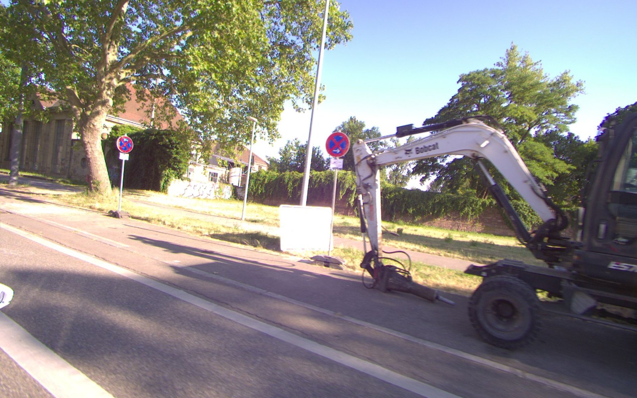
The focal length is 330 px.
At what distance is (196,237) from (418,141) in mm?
7036

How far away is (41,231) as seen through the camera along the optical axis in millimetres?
8483

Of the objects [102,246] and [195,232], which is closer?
[102,246]

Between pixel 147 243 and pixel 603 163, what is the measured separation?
29.8 feet

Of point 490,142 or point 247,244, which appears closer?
point 490,142

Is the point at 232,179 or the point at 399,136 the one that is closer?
the point at 399,136

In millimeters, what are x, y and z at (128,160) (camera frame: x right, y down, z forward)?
(-18073, -4309, 30872)

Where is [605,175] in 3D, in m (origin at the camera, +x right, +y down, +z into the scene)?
(3.26, -0.36, 3.73)

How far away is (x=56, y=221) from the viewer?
10102 millimetres

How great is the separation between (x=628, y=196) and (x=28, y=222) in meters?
13.3

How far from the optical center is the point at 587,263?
378cm

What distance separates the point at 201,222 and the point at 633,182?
37.5ft

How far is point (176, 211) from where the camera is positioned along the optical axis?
53.1ft

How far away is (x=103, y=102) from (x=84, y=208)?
4763mm

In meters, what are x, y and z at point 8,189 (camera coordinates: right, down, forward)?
(-18.59, -1.07, 19.57)

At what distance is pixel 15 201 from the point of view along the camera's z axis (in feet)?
45.8

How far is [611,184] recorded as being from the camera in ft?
12.1

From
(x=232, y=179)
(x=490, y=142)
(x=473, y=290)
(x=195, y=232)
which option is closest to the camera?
(x=490, y=142)

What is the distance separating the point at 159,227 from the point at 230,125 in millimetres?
10391

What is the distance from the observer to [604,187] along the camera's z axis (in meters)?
3.73

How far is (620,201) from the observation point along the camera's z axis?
11.9 feet

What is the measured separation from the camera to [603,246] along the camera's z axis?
3714 millimetres

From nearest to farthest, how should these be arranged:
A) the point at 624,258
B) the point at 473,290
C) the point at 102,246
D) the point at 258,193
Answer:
the point at 624,258
the point at 473,290
the point at 102,246
the point at 258,193
